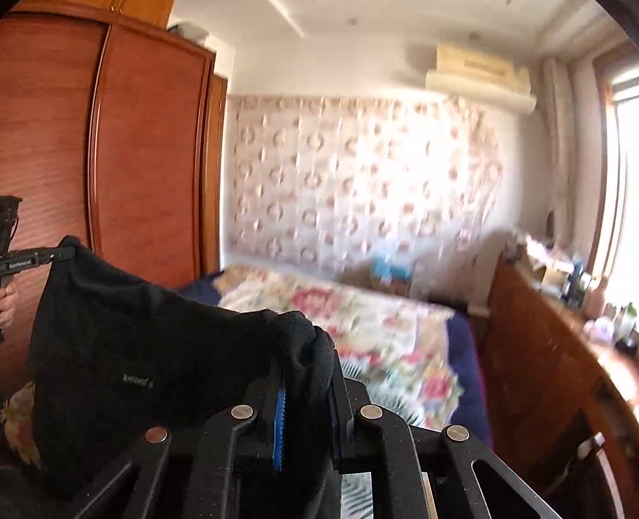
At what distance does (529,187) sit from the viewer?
5.658ft

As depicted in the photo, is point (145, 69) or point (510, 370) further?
point (510, 370)

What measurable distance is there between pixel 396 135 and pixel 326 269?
4.001 ft

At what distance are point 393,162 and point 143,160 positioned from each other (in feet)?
5.46

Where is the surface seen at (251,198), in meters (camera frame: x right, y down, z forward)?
(-0.582, -0.538, 2.393)

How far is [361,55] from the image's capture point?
6.050ft

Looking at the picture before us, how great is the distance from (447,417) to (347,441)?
2.960 ft

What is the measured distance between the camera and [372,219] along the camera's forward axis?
2.17 metres

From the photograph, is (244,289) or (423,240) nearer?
(244,289)

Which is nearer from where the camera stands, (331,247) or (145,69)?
(145,69)

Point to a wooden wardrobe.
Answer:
[56, 157]

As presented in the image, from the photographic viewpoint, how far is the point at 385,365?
3.211 feet

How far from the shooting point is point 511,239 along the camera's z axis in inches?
66.40

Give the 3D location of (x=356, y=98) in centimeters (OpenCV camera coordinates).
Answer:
(29.8, -125.7, 194.9)

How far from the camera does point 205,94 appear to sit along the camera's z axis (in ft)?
4.23

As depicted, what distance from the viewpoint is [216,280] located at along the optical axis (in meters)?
1.52

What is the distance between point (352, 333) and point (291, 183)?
57.81 inches

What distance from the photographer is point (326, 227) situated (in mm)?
2276
